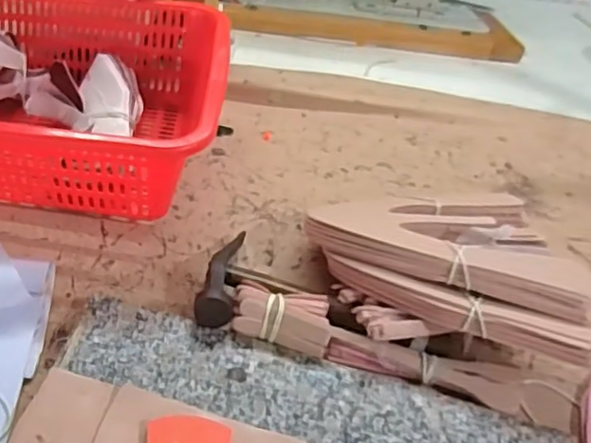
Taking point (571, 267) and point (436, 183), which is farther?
point (436, 183)

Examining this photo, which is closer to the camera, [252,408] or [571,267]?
[252,408]

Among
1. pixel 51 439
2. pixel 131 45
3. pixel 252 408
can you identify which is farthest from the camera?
pixel 131 45

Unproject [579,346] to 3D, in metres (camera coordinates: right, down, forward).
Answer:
(0.207, 0.092, 0.559)

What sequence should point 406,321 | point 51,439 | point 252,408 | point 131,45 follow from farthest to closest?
1. point 131,45
2. point 406,321
3. point 252,408
4. point 51,439

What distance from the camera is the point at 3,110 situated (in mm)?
712

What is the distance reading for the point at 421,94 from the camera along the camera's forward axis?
3.054ft

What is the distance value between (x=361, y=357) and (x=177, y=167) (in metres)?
0.24

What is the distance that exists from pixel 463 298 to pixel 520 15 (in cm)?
76.4

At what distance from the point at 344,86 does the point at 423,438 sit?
1.715ft

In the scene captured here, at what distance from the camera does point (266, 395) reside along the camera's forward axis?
52.2 centimetres

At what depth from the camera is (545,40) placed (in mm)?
1101

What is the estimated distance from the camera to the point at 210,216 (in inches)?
27.08

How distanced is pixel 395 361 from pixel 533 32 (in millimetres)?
748

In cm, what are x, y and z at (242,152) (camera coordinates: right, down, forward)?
(-6.8, -8.7, 78.6)

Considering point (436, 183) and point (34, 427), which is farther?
point (436, 183)

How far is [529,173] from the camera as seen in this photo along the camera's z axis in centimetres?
85.4

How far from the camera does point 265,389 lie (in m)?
0.53

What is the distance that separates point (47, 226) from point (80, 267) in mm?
71

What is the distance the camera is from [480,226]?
0.65m

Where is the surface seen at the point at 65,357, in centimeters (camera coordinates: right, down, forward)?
(-18.9, 11.3, 49.9)

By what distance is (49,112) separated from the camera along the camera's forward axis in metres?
0.71

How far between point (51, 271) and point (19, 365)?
0.11 meters
